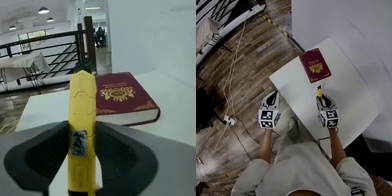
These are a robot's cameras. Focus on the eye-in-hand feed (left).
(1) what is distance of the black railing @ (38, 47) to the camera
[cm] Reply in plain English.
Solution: The black railing @ (38, 47) sits 178.9 cm from the camera.
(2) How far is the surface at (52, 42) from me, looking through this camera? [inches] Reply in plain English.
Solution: From the viewpoint of this photo, the surface at (52, 42) is 74.7 in away.
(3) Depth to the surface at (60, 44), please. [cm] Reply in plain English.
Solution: Along the camera's viewing axis, the surface at (60, 44) is 192.3 cm out.
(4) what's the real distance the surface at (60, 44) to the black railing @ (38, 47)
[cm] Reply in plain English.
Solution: The actual distance between the surface at (60, 44) and the black railing @ (38, 47) is close to 48.5 cm.
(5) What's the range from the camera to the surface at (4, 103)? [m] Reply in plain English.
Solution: The surface at (4, 103) lies at roughly 1.620 m from the camera.
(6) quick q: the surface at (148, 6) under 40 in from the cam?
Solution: Yes.
